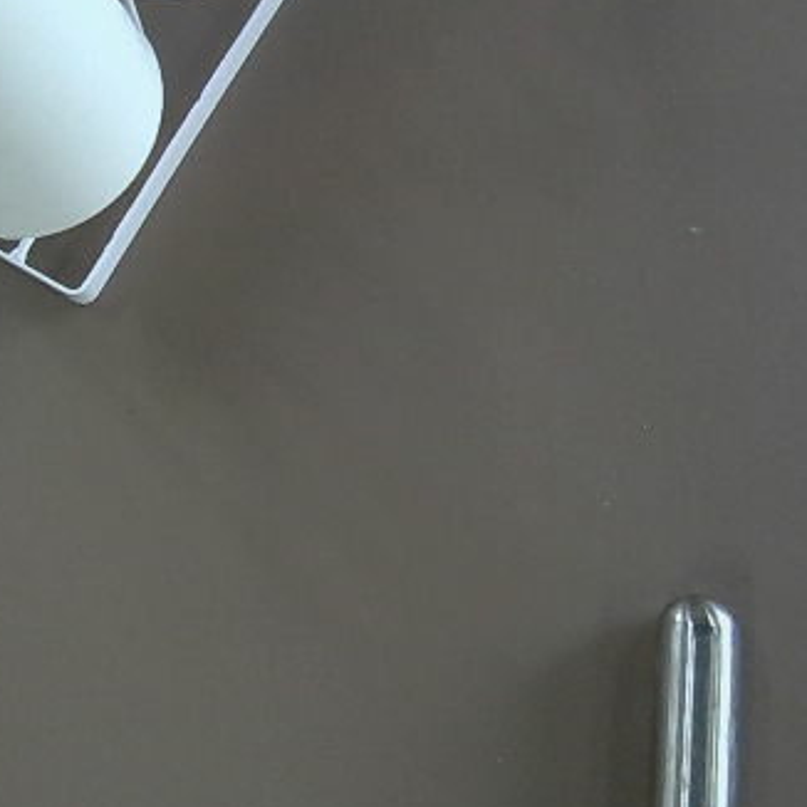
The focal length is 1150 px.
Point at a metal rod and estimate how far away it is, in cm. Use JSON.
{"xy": [696, 756], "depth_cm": 33.7}
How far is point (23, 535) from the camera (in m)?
0.38
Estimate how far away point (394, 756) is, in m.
0.36
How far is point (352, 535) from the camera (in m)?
0.37
